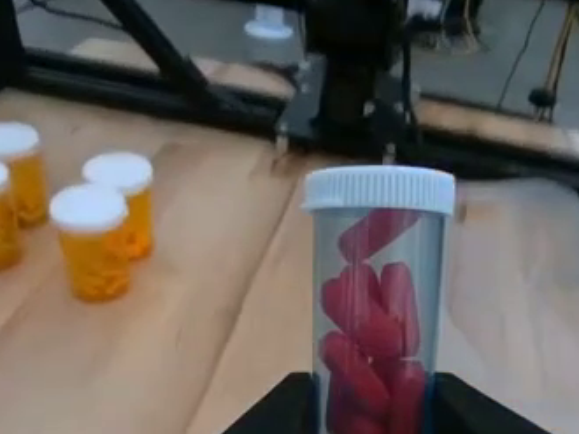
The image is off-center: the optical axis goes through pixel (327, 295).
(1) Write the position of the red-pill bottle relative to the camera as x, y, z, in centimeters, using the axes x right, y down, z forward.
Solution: (1.0, -1.5, 9.4)
